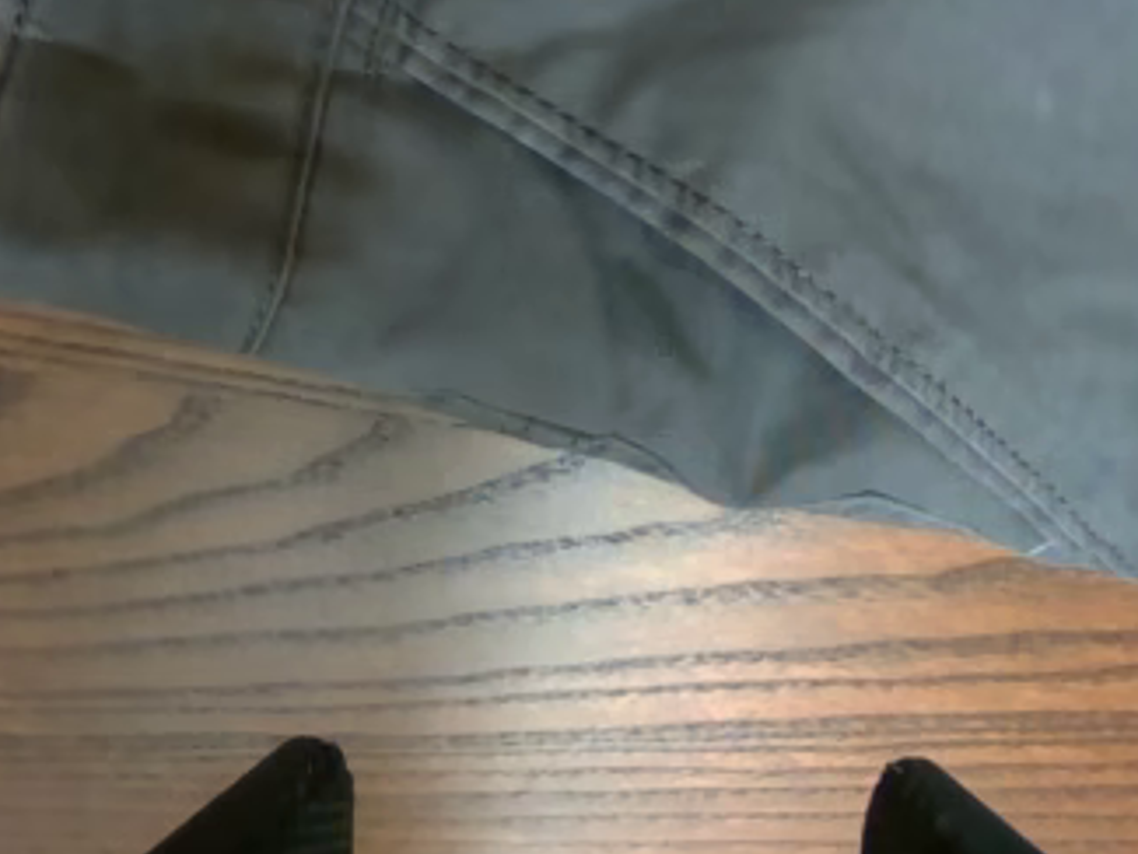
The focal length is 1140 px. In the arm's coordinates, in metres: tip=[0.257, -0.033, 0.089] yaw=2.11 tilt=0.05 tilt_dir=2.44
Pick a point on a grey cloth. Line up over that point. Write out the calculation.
Grey cloth: at (1020, 152)
Spot straight below the gripper: (587, 357)
Offset right in the picture ≈ 0.066 m
Offset up in the picture ≈ 0.033 m
Picture right, in the arm's axes = (cos(yaw), sin(yaw)) = (cos(2.11), sin(2.11)) = (-0.513, 0.858)
Picture up, in the arm's axes = (-sin(yaw), cos(yaw)) = (-0.858, -0.513)
Move = offset right · picture right + offset up · picture up = 0.066 · (-0.513, 0.858) + 0.033 · (-0.858, -0.513) = (-0.062, 0.040) m
Target = tip + move = (0.257, -0.033) + (-0.062, 0.040) = (0.195, 0.007) m
Length of the move = √((-0.062)² + 0.040²) = 0.074 m
Lined up before moving (within 0.02 m)? 0.074 ≥ 0.02, so no
